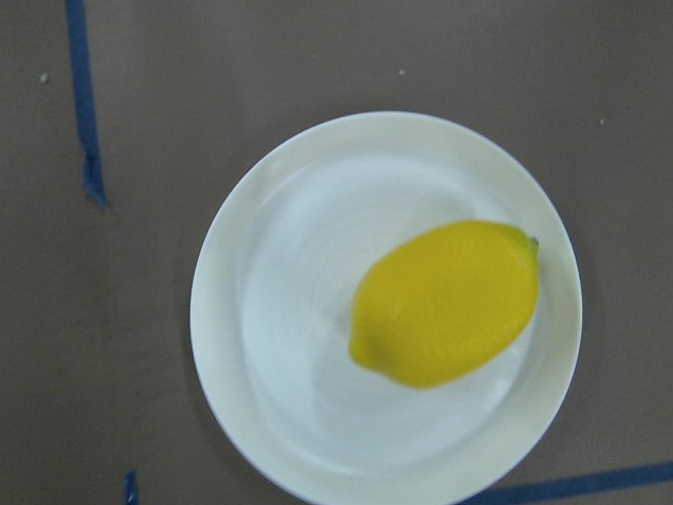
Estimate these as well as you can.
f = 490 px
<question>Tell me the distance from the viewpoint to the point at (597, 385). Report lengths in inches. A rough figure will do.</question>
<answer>10in</answer>
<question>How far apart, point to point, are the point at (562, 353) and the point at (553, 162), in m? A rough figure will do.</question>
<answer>0.10m</answer>
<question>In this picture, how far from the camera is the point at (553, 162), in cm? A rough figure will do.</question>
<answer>25cm</answer>
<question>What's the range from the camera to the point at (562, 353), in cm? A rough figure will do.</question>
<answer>24cm</answer>
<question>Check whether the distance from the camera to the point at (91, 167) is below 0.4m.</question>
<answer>yes</answer>
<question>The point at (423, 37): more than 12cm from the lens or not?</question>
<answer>yes</answer>
